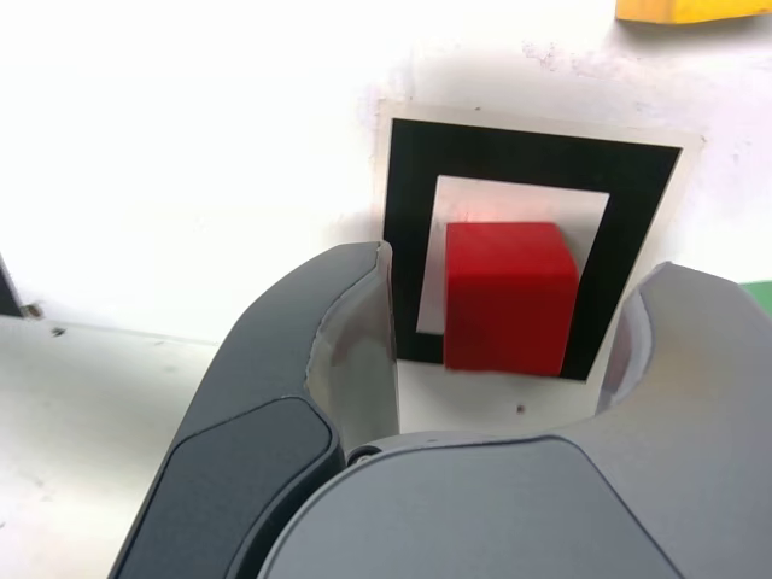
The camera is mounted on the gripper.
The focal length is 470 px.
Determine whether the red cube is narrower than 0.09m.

Yes

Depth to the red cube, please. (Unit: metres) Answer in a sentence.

The camera is separated from the red cube by 0.147m.

